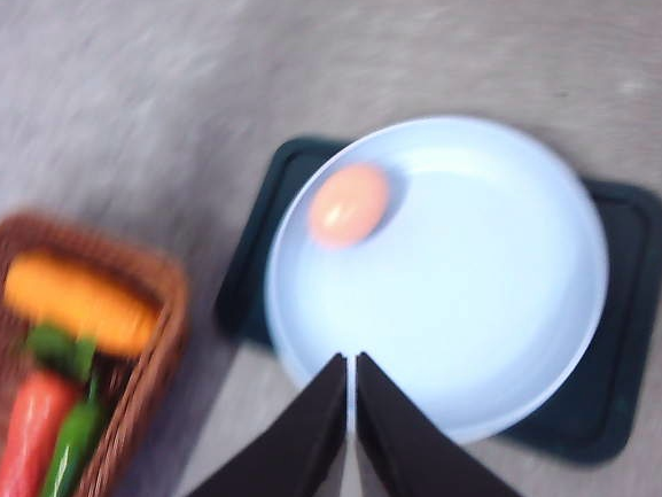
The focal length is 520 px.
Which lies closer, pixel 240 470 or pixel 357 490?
pixel 240 470

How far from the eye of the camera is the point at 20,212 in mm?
382

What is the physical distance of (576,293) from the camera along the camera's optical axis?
27.6 centimetres

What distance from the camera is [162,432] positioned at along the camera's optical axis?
14.33 inches

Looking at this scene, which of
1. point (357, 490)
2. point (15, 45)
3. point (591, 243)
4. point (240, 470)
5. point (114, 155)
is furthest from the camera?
point (15, 45)

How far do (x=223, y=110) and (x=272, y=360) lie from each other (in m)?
0.214

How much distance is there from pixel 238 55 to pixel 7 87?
0.883 ft

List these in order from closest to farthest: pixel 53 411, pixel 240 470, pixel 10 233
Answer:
pixel 240 470, pixel 53 411, pixel 10 233

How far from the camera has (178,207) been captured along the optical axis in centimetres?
41.9

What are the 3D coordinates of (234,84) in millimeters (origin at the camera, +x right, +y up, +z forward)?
(-81, 138, 440)

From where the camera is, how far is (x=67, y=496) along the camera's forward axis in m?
0.326

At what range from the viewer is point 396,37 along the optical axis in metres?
0.397

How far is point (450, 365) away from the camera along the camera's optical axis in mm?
302

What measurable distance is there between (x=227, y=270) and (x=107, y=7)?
0.335m

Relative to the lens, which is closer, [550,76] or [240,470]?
[240,470]

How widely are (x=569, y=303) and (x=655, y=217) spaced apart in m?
0.073

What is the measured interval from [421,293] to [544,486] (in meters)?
0.123

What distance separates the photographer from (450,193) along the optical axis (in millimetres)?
332

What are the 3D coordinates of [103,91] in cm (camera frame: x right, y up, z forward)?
(-21.1, 14.6, 49.2)

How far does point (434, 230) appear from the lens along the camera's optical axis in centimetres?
33.0

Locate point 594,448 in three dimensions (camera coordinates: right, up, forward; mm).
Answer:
(137, -104, 267)

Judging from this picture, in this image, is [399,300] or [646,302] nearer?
[646,302]

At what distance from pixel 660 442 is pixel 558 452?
0.051 metres
